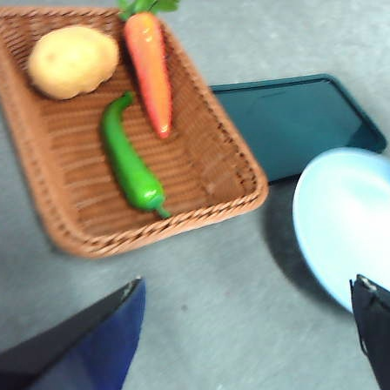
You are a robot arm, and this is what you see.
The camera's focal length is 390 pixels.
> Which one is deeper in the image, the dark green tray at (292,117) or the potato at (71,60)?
dark green tray
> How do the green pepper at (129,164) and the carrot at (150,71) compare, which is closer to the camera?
green pepper
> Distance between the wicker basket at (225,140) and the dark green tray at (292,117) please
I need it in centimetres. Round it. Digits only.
18
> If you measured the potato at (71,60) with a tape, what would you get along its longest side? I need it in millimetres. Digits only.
96
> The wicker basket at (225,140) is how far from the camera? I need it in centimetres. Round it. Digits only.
41
